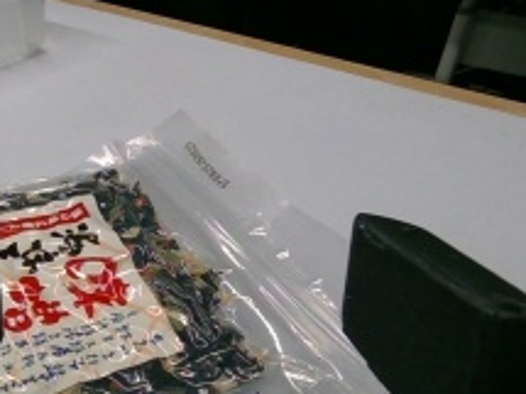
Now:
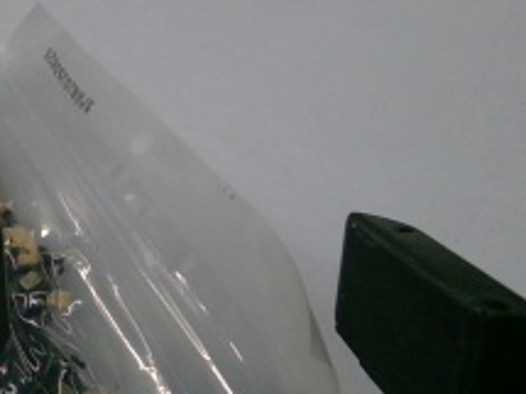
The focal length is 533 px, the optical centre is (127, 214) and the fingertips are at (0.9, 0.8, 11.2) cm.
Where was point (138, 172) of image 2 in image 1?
[272, 229]
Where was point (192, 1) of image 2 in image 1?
[294, 128]
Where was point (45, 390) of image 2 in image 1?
[223, 346]
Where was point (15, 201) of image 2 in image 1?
[176, 235]
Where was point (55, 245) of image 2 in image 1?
[212, 265]
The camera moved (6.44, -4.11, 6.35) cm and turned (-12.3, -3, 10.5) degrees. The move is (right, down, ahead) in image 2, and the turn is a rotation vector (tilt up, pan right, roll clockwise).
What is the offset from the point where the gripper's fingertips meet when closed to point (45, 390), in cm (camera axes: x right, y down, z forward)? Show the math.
Same point in image 1: (223, 346)
Lens distortion: small
With the camera's turn undone = (223, 346) rotated by (12.3, 3, -10.5) degrees = (261, 209)
Disparity in x = 261 − 45 = 216 px
Pixels from centre = 261 − 127 = 134 px
Depth = (focal length × move right − pixels from centre × move ahead) ÷ disparity = (533 × 6.44 − 134 × 6.35) ÷ 216 = (3432.52 − 850.9) ÷ 216 = 2581.62 ÷ 216 = 12.0 cm
Right of the camera = (x − centre x) × depth ÷ focal length = (45 − 127) × 12.0 ÷ 533 = -1.8 cm
Down from the camera = (y − centre y) × depth ÷ focal length = (390 − 214) × 12.0 ÷ 533 = 4.0 cm
Offset = (right, down, depth) − fingertips = (-1.8, 4.0, 12.0) − (0.9, 0.8, 11.2) = (-2.7, 3.2, 0.8) cm
Between the fingers? no
